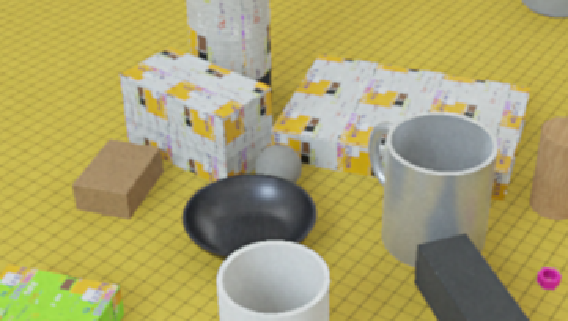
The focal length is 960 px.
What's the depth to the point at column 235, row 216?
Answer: 79.8 centimetres
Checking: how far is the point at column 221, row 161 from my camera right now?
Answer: 82.0 centimetres
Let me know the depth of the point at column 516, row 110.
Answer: 87.4 centimetres
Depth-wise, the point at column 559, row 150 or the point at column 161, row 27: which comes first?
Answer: The point at column 559, row 150
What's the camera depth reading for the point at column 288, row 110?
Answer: 88.0 centimetres
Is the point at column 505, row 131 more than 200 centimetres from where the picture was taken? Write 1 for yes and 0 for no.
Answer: 0
